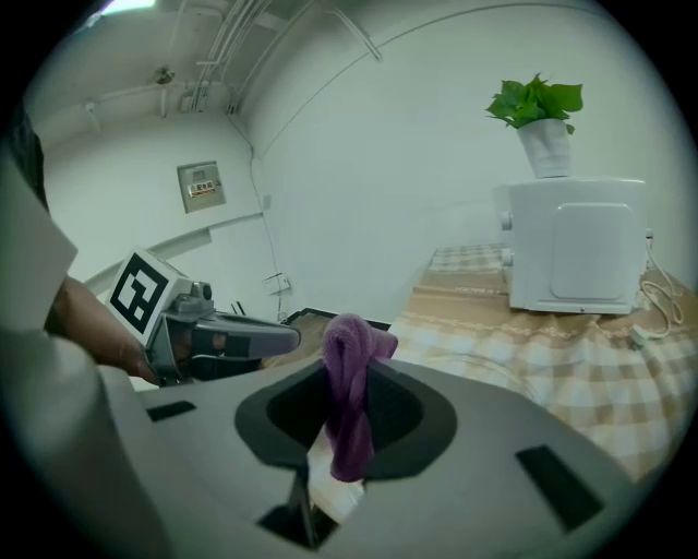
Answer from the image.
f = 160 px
Locate the purple cloth with one point.
[351, 366]
Which one is closer to the lens, the spot at pixel [218, 253] or the spot at pixel [455, 168], in this image?
spot at pixel [455, 168]
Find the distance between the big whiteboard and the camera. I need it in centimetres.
not found
